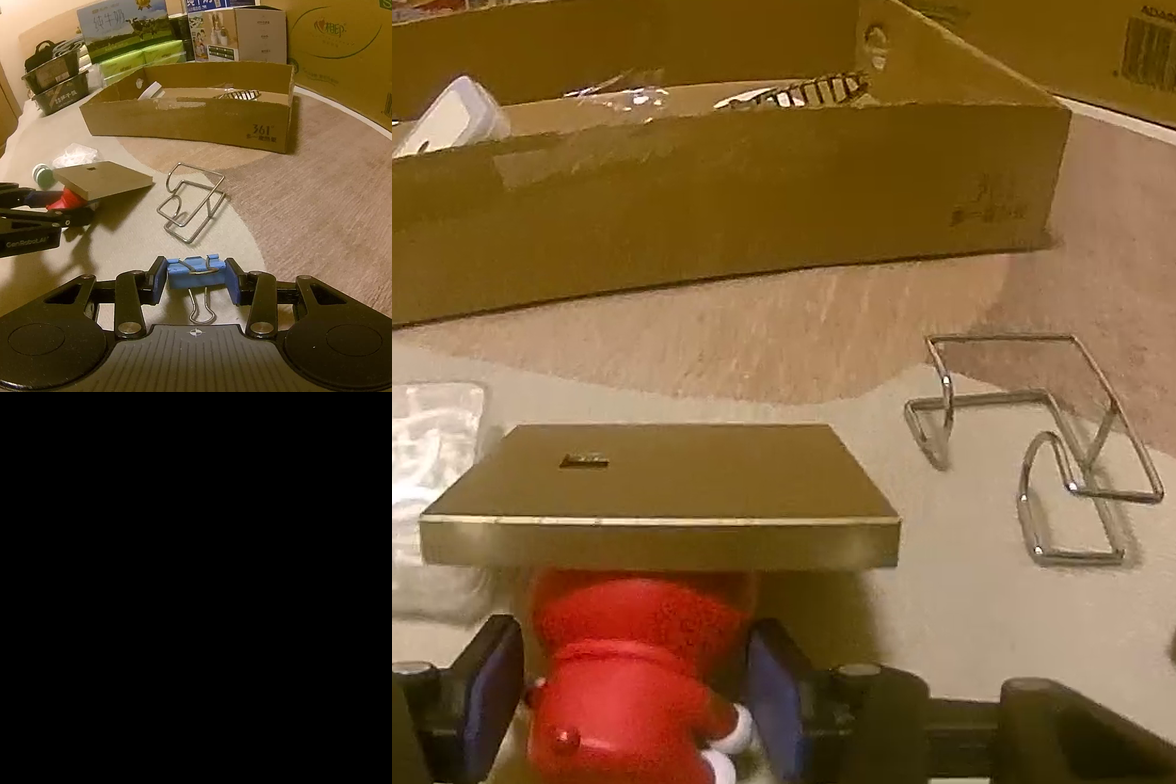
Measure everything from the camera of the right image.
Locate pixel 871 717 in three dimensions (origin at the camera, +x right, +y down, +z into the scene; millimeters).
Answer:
(12, 39, 91)

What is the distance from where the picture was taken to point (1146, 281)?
0.316m

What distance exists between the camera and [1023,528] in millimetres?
208

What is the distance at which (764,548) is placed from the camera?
0.415 ft

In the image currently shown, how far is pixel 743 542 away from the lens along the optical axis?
0.126m

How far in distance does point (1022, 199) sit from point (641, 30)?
234 mm

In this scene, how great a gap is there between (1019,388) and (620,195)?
0.143m

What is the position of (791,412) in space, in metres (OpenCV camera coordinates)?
(0.003, 0.006, 0.234)

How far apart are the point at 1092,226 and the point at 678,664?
0.299m

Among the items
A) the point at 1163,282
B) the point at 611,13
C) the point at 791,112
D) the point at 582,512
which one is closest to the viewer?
the point at 582,512

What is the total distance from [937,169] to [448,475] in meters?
0.200

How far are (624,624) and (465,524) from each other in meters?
0.031

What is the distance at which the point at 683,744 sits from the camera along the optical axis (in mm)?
121

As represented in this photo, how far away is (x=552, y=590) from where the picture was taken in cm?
13.3

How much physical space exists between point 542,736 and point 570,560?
30 mm

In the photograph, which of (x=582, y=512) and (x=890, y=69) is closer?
(x=582, y=512)

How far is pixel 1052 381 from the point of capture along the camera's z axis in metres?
0.258

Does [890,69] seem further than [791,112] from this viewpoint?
Yes

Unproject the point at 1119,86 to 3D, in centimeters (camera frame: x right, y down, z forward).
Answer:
(23.0, -20.2, 47.1)

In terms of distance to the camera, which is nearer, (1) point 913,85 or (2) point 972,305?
(2) point 972,305

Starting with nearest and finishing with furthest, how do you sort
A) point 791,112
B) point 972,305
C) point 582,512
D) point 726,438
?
1. point 582,512
2. point 726,438
3. point 791,112
4. point 972,305

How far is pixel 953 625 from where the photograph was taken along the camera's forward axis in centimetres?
18.2

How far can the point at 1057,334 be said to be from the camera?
0.278 m
